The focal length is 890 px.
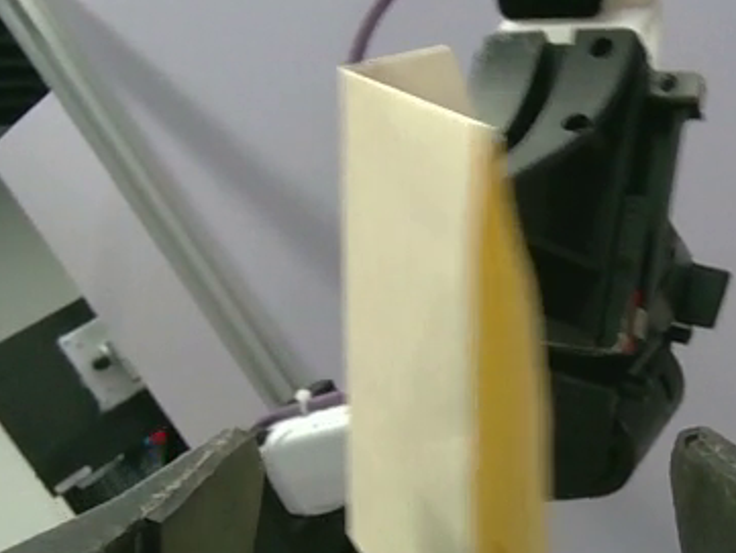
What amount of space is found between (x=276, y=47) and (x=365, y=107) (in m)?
0.63

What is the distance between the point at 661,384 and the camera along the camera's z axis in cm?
38.8

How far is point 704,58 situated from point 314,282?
1.282ft

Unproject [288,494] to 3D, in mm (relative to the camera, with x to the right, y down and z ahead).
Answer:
(-45, 128, 520)

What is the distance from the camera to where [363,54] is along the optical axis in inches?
29.52

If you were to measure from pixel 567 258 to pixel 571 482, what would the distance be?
0.16 metres

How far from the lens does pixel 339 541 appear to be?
535 mm

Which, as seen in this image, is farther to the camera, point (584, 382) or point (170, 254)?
point (170, 254)

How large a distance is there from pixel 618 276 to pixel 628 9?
0.10 metres

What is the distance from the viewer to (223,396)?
109.9 centimetres

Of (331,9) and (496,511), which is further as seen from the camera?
(331,9)

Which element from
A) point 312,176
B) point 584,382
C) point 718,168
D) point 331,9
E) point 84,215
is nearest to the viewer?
point 584,382

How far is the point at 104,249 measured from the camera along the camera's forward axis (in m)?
1.15

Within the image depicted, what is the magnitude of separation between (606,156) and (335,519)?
13.21 inches

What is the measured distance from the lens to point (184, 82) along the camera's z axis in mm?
838

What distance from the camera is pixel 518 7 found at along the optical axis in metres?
0.32

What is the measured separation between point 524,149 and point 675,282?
4.82 inches

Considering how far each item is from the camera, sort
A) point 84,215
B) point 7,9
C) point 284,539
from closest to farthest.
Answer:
point 284,539, point 7,9, point 84,215

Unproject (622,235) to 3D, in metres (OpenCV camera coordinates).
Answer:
(0.080, -0.013, 0.272)

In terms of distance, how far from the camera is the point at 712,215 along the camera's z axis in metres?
0.67

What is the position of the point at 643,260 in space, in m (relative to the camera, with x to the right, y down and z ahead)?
(0.088, -0.005, 0.275)

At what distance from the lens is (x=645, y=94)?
0.921ft
